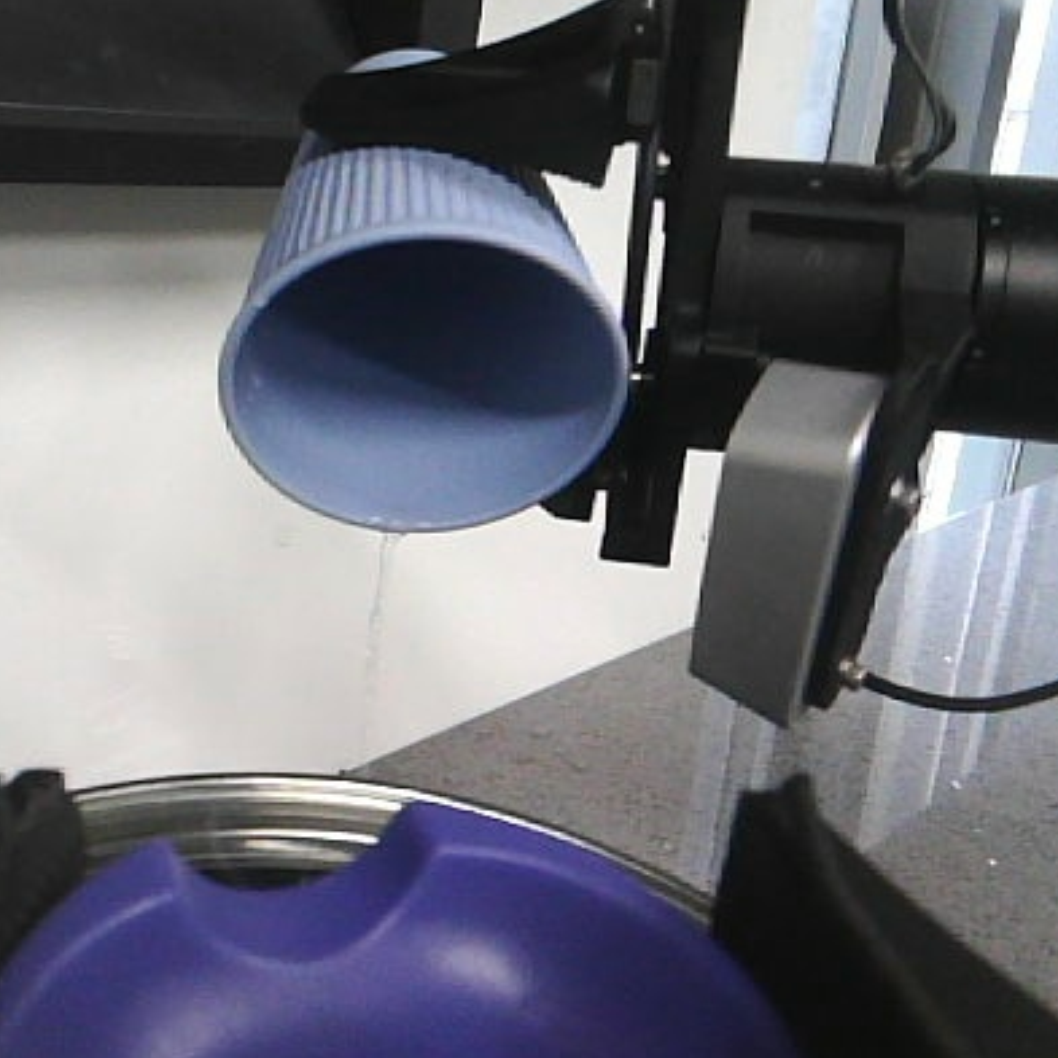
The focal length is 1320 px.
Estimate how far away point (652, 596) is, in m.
0.843
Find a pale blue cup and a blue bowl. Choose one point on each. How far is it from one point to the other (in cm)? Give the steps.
Pale blue cup: pixel (424, 375), depth ≈ 31.0 cm
Blue bowl: pixel (467, 1016), depth ≈ 9.8 cm
Difference in the image plane ≈ 6.7 cm
Depth difference = 31.0 - 9.8 = 21.2 cm
Distance = √(difference in the image plane² + depth difference²) = √(6.7² + 21.2²) = 22.2 cm
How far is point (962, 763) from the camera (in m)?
0.739
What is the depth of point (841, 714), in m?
0.783
